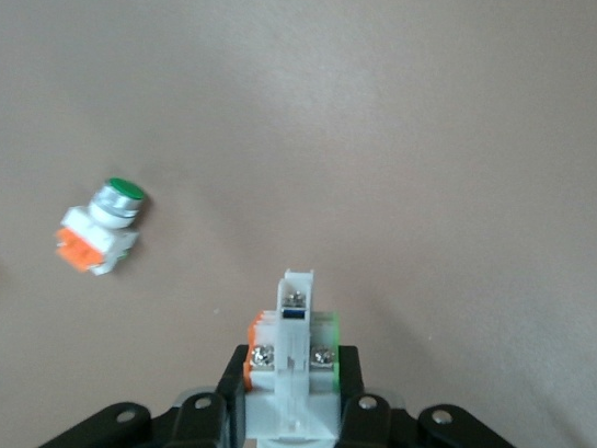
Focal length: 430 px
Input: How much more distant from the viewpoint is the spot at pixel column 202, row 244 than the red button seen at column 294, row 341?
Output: Roughly 172 mm.
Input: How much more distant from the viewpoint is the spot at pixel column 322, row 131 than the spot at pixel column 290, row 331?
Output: Roughly 146 mm.
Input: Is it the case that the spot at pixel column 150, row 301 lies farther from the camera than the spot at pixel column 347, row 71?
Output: yes
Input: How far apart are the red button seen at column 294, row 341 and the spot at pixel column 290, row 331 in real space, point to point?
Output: That's roughly 3 mm.
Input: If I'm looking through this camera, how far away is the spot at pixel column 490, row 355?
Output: Somewhere near 273 mm.
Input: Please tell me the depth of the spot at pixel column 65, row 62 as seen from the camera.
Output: 309 mm from the camera.
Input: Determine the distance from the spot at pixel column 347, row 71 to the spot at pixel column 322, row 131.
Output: Straight line: 41 mm.
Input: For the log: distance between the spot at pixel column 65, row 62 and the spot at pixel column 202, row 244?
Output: Looks like 162 mm.
